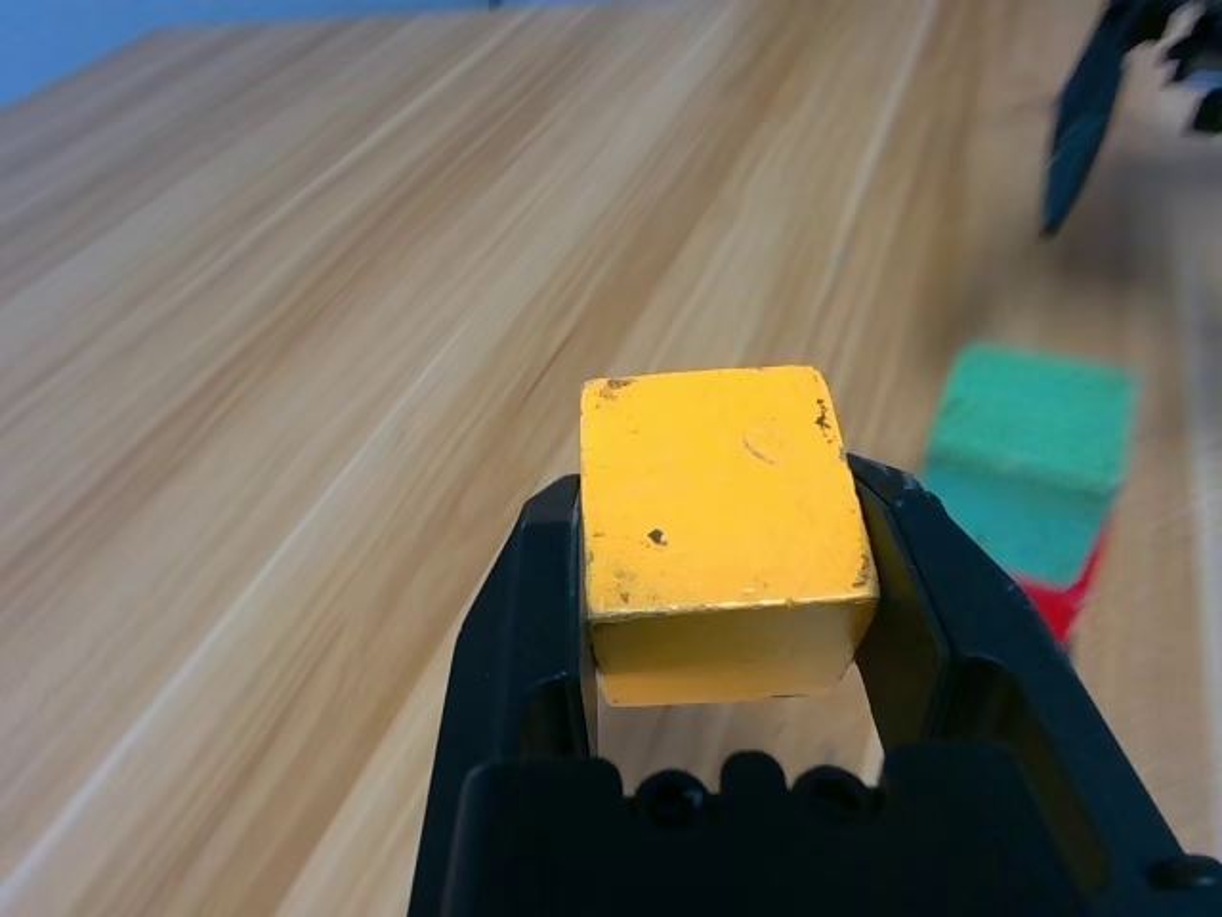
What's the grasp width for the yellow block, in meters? 0.040 m
